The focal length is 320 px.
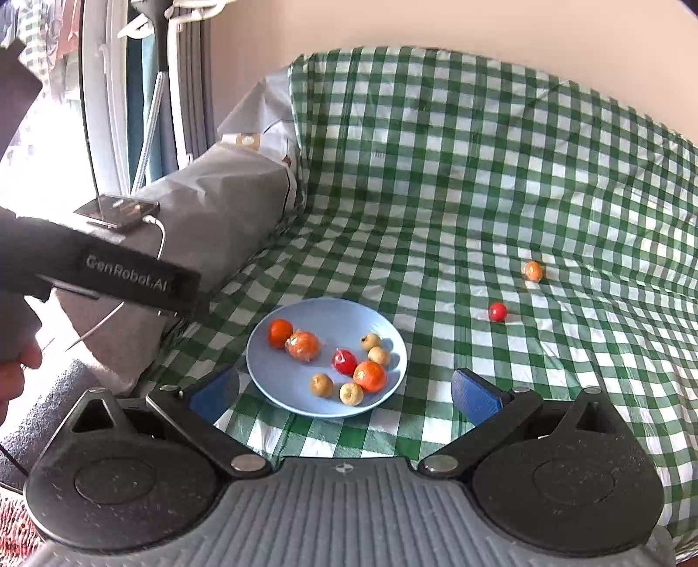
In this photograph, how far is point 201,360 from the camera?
0.38 metres

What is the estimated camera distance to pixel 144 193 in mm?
426

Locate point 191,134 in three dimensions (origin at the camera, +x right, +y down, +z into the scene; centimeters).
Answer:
(-51.0, -51.3, 89.4)

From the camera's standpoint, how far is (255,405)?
0.34 m

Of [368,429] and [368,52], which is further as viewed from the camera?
[368,52]

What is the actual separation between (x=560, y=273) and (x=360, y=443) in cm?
56.2

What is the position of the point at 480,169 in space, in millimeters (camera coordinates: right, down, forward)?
(297, -272, 646)

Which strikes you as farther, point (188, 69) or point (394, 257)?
point (188, 69)

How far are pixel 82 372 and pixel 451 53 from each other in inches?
34.91

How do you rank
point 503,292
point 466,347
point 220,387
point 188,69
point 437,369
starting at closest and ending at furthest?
point 220,387
point 437,369
point 466,347
point 503,292
point 188,69

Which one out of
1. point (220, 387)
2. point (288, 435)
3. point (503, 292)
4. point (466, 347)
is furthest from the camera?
point (503, 292)

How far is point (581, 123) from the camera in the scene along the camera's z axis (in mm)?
528

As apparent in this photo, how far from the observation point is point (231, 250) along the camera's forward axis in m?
0.50

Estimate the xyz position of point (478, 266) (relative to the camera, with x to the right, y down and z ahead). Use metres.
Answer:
(0.261, -0.050, 0.609)

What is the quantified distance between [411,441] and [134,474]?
32.2cm

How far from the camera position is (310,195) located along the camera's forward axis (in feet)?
2.45

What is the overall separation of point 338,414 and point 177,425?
29.1 centimetres

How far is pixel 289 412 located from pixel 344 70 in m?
0.72

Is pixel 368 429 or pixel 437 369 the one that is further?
pixel 437 369

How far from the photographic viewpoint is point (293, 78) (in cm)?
65.6

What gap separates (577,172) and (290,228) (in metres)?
0.67

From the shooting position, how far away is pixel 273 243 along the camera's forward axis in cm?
63.0

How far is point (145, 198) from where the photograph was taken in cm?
41.3
